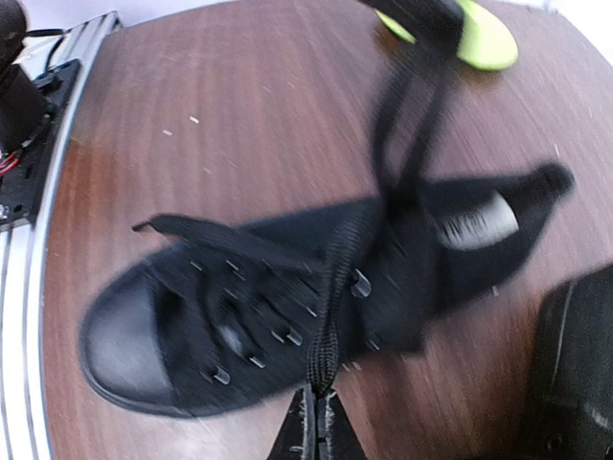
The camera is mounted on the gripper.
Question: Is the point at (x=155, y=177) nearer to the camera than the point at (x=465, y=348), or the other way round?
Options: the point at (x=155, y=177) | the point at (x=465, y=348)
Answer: the point at (x=465, y=348)

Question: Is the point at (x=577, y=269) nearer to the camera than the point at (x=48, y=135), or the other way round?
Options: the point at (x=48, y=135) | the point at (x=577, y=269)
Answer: the point at (x=577, y=269)

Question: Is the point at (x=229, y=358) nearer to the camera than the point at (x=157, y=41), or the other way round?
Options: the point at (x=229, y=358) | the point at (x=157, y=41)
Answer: the point at (x=229, y=358)

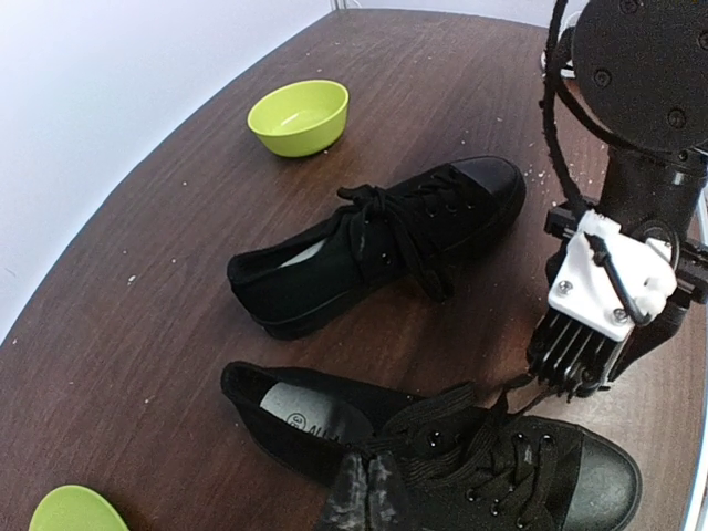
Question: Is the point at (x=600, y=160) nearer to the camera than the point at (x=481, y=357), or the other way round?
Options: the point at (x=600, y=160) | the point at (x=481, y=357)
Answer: the point at (x=481, y=357)

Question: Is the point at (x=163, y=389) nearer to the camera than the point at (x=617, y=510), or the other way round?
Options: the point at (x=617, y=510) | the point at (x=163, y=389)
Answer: the point at (x=617, y=510)

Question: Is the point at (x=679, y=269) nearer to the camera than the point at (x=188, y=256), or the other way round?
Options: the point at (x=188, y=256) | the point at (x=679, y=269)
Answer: the point at (x=679, y=269)

